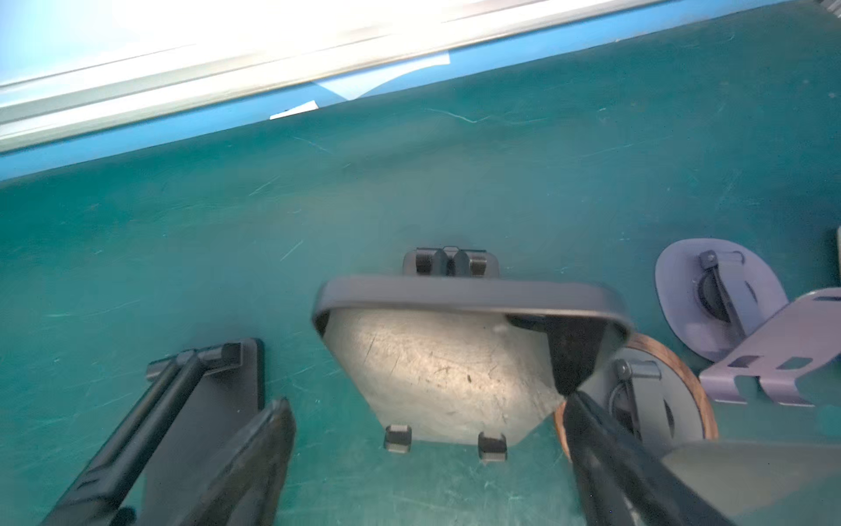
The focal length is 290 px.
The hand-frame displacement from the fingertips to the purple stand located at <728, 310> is 20.3 cm right, 3.0 cm down and 9.7 cm forward.
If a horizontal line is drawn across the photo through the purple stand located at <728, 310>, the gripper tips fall below it.
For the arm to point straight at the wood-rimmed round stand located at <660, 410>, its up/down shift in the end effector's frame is 6.0 cm down.
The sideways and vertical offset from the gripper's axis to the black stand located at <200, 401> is 14.5 cm left and 8.0 cm down.
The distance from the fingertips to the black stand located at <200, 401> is 18.0 cm.
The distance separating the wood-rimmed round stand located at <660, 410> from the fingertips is 15.7 cm.
